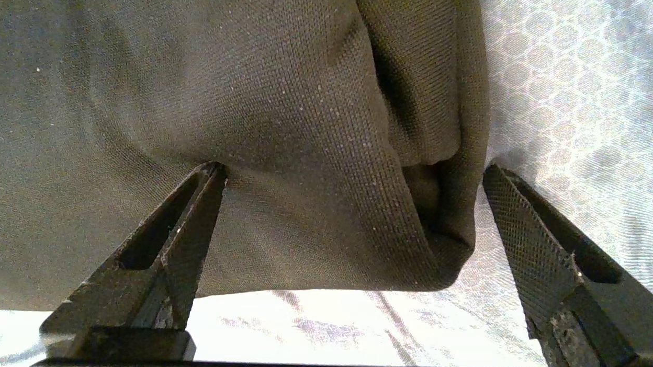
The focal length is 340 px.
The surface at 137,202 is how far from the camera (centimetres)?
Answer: 14.2
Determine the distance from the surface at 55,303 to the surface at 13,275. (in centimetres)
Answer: 2.7
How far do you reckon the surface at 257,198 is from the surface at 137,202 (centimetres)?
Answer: 5.4
